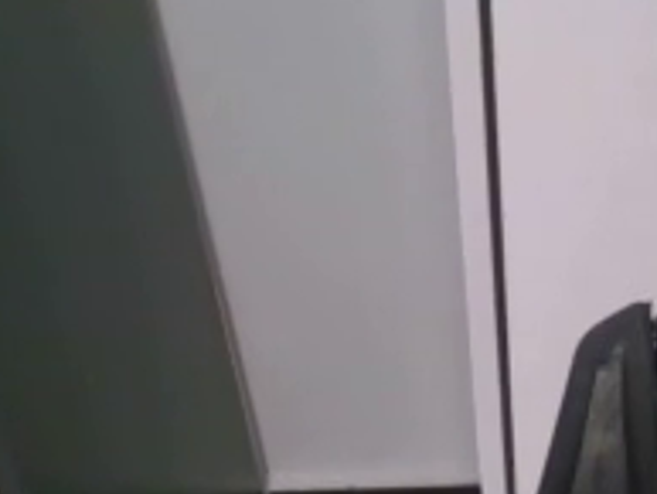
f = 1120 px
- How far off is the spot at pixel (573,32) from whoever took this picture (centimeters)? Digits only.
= 32.1
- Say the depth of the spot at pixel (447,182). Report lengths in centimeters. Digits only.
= 65.3
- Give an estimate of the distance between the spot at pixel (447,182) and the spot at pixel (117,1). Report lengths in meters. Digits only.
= 0.195
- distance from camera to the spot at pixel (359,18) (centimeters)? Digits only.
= 61.2
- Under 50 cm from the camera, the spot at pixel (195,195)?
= Nope.
